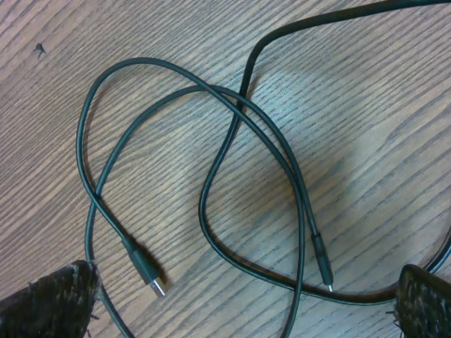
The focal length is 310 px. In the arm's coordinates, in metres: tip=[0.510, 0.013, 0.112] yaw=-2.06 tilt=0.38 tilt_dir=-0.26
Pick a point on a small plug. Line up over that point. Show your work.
Small plug: at (142, 261)
Spot straight below the gripper: (266, 208)
Error right in the image ~ -0.089 m
Error up in the image ~ -0.039 m
Image right, in the arm's axes = (cos(yaw), sin(yaw)) = (cos(-2.06), sin(-2.06)) = (-0.470, -0.883)
Image up, in the arm's axes = (-sin(yaw), cos(yaw)) = (0.883, -0.470)
Move = error right * image right + error up * image up = -0.089 * (-0.470, -0.883) + (-0.039) * (0.883, -0.470) = (0.007, 0.097) m
Goal = tip + move = (0.510, 0.013) + (0.007, 0.097) = (0.517, 0.110) m
Length of the move = sqrt(0.007**2 + 0.097**2) = 0.097 m
Already lined up (within 0.02 m)? 0.097 >= 0.02, so no
